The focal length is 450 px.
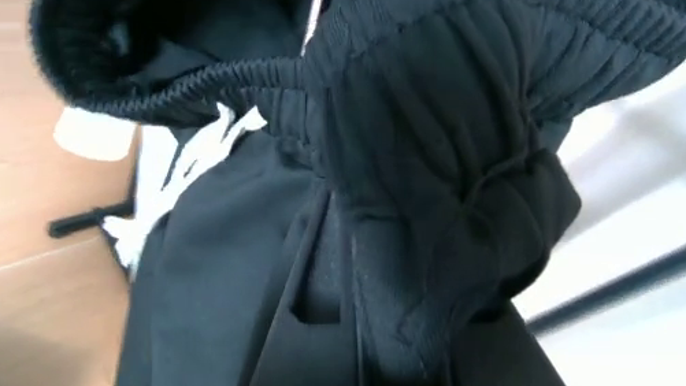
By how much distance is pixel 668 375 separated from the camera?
1.927 feet

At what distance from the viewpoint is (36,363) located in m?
0.99

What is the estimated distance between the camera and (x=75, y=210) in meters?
1.25

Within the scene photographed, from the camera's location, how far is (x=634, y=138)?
558 millimetres

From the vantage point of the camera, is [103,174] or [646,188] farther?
[103,174]

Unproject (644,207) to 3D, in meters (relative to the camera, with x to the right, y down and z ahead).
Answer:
(0.374, 0.018, 0.538)

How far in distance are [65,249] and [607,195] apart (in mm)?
1254

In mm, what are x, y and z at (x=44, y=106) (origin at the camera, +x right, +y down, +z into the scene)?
(-923, -269, 1361)

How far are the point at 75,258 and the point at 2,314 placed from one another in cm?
21.0

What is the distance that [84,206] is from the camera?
126.6 centimetres

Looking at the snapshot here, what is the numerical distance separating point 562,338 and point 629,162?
0.33m

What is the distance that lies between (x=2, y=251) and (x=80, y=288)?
0.20 meters

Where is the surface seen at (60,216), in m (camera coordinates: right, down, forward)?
(-0.780, 0.066, 1.212)

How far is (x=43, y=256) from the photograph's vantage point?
1.13 meters

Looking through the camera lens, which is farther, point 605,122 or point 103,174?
point 103,174

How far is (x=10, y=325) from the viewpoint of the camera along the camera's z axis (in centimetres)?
100.8

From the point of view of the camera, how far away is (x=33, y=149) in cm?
127.0

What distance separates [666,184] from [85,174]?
4.632 ft

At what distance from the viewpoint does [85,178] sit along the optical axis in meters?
1.31

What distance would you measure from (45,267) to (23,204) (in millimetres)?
194
